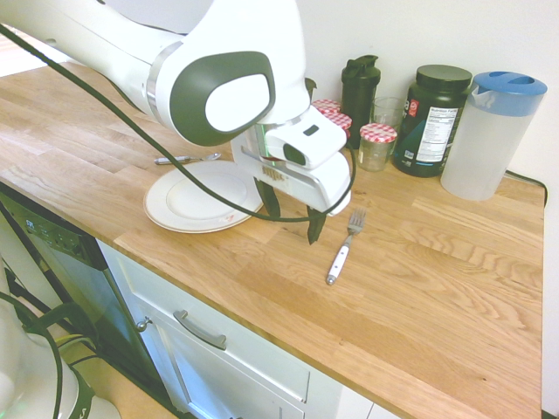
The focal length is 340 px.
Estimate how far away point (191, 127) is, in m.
0.306
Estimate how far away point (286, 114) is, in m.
0.381
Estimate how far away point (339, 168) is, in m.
0.402
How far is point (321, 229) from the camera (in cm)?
51.7
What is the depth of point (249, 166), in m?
0.514
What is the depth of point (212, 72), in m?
0.288
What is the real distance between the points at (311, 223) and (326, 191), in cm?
9.7
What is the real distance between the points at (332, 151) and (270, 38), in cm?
13.3
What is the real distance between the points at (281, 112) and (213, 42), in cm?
10.7
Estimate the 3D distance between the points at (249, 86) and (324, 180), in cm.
13.8
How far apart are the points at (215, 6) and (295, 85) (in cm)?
10.7
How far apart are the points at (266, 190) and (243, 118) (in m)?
0.221
